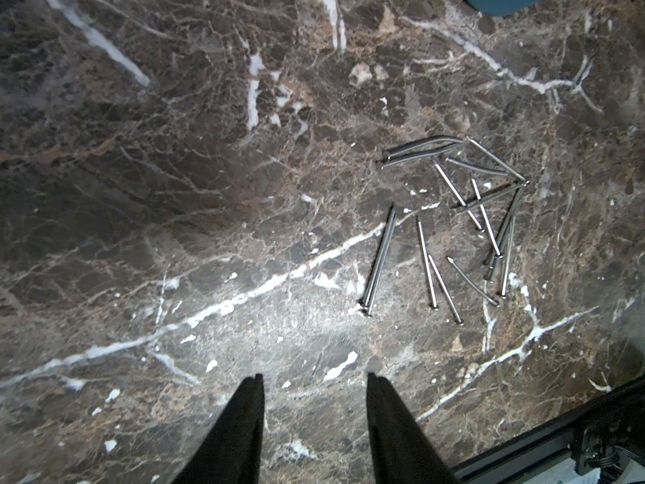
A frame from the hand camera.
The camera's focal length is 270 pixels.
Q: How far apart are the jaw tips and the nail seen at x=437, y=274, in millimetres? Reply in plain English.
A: 162 millimetres away.
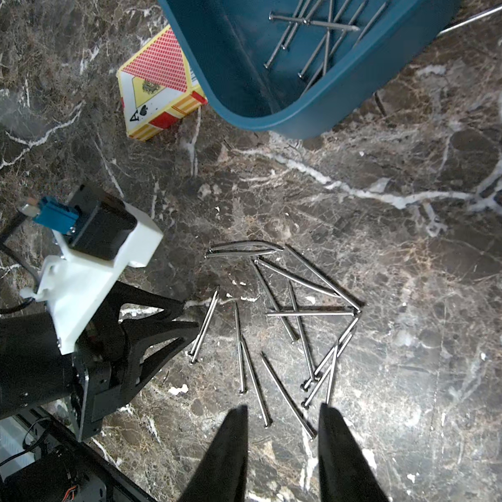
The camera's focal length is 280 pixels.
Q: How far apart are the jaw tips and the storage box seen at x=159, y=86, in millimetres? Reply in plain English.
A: 277 millimetres away.
